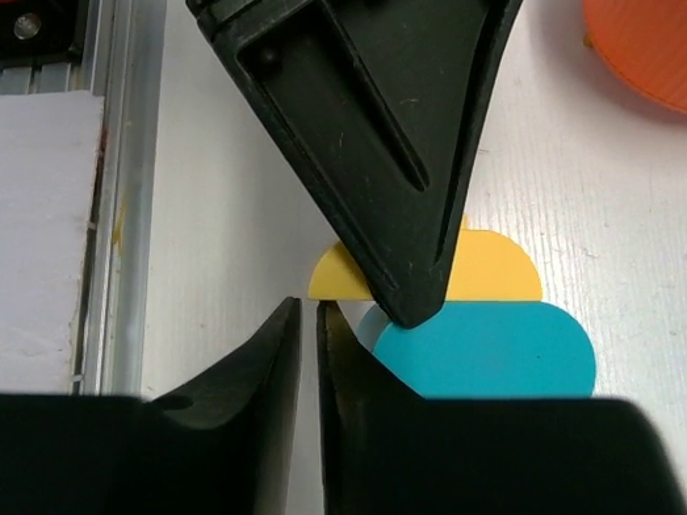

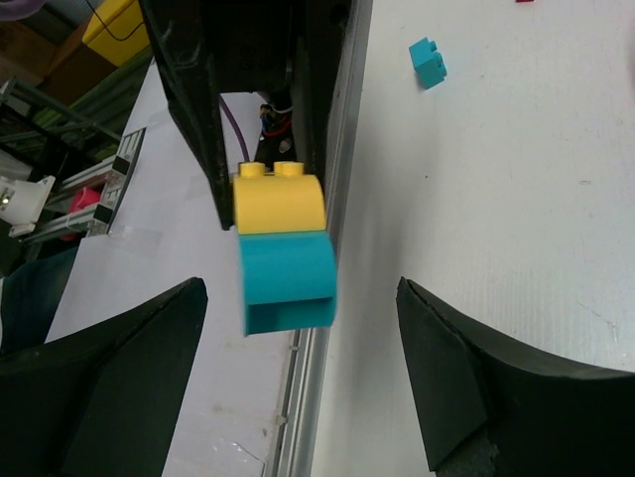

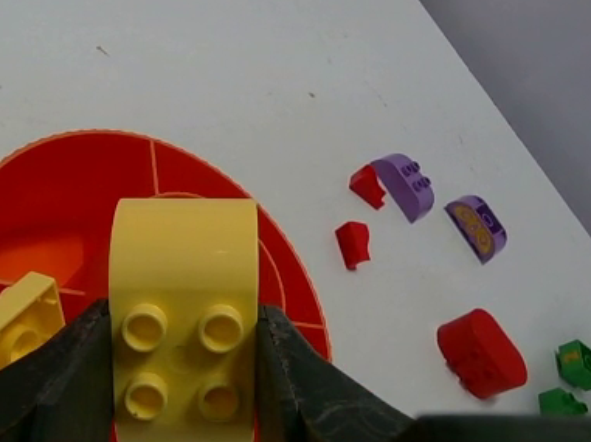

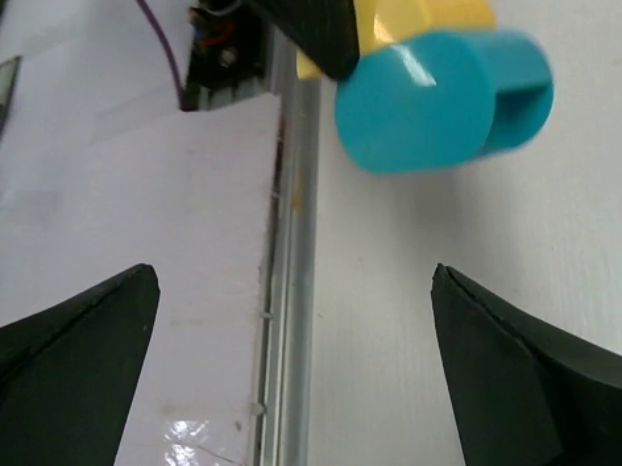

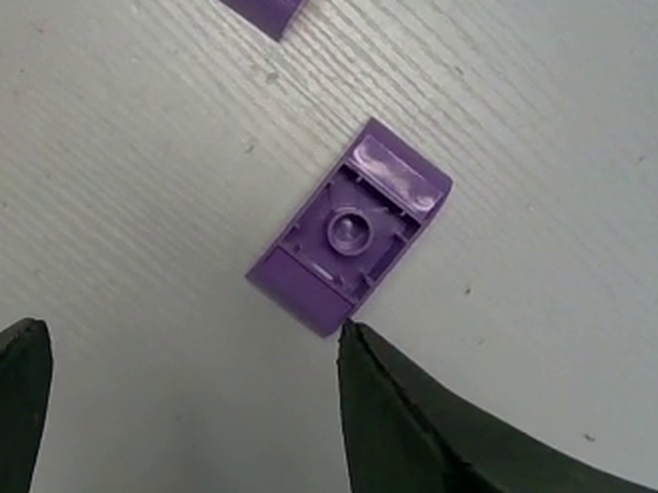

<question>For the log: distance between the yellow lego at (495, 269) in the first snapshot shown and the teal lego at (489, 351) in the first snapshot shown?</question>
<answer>About 25 mm.</answer>
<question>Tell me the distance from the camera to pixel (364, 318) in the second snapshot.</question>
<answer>336 mm from the camera.</answer>
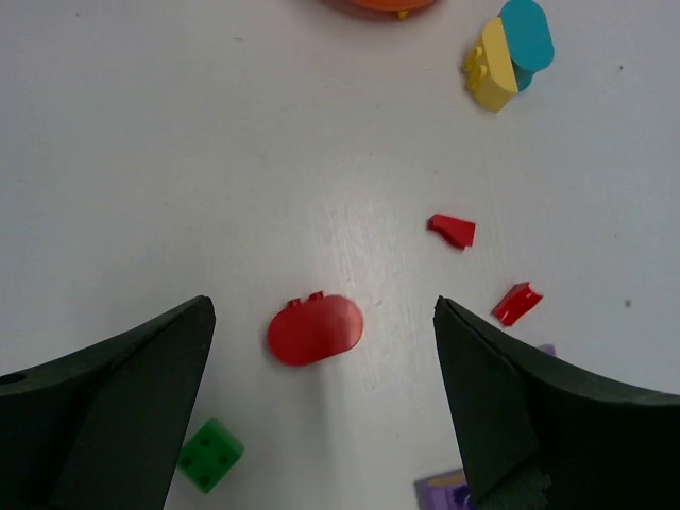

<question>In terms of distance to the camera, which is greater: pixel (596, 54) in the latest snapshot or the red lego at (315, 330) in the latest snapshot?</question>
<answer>Pixel (596, 54) in the latest snapshot lies farther out.</answer>
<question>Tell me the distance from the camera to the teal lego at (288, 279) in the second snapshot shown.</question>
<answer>The depth is 127 mm.</answer>
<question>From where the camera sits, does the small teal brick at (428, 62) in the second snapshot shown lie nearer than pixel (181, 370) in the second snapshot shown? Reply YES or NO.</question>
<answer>NO</answer>
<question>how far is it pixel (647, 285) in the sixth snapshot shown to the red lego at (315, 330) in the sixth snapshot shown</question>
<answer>Somewhere around 275 mm.</answer>
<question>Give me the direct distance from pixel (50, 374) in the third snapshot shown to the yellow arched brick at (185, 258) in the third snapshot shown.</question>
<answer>~46 mm</answer>
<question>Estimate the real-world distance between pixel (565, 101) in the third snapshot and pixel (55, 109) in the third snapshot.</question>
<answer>Around 714 mm.</answer>
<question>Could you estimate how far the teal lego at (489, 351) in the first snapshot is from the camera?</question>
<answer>Approximately 153 mm.</answer>
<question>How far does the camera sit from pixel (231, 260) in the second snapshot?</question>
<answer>The depth is 474 mm.</answer>
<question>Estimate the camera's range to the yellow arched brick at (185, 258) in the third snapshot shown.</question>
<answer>131 mm, roughly.</answer>
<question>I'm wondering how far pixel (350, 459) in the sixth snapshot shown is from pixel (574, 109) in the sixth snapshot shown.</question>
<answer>Best guess: 337 mm.</answer>
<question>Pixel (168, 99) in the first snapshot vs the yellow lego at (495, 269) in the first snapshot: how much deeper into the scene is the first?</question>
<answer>Approximately 174 mm.</answer>
